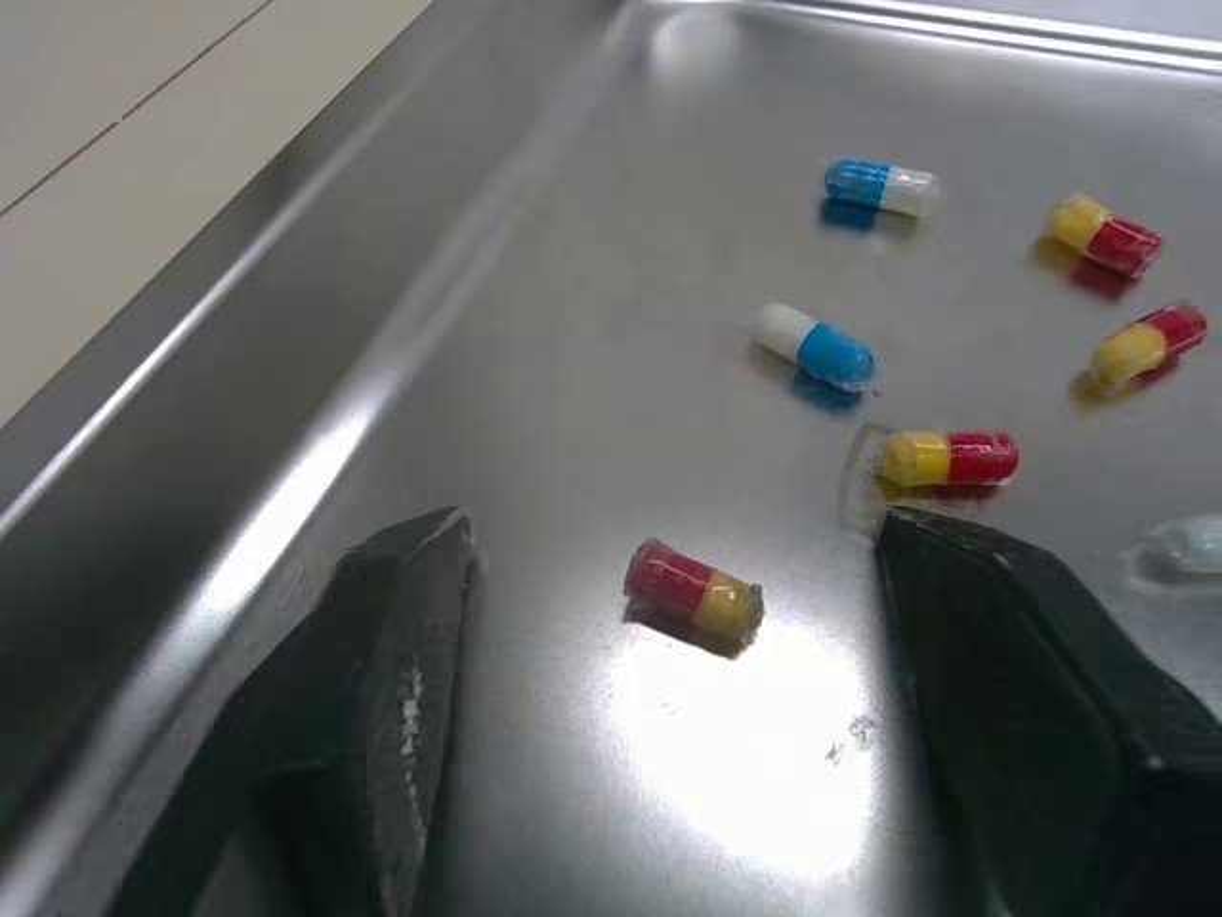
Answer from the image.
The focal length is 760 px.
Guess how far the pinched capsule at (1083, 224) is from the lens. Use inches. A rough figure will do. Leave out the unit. 5
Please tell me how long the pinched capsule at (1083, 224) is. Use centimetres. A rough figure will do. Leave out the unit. 2
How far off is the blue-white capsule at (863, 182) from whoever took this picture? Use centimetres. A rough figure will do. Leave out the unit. 14
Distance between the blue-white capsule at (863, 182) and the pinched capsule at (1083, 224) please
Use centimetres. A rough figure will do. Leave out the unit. 4
